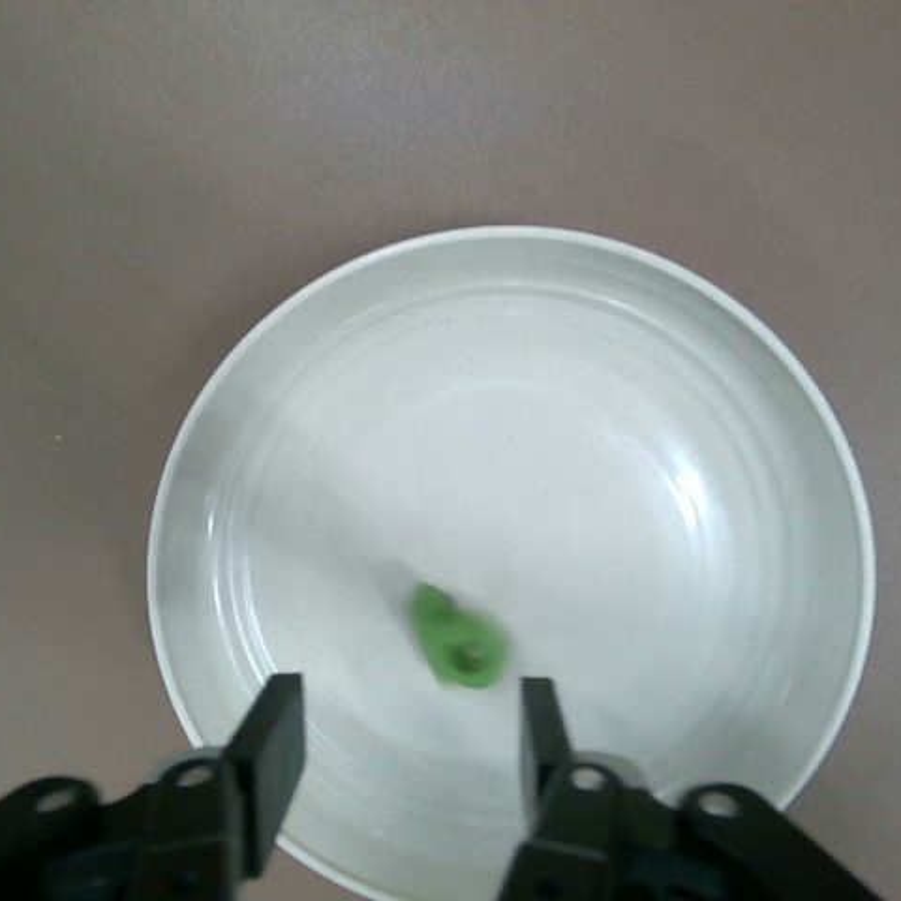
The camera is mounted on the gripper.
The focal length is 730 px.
Hey, is the hand aimed at the plate @ [539, 423] to within about 3 centimetres?
No
How far forward, along the gripper's axis, is the plate @ [539, 423] from the tips of the jaws in cm? No need to be exact.
6 centimetres
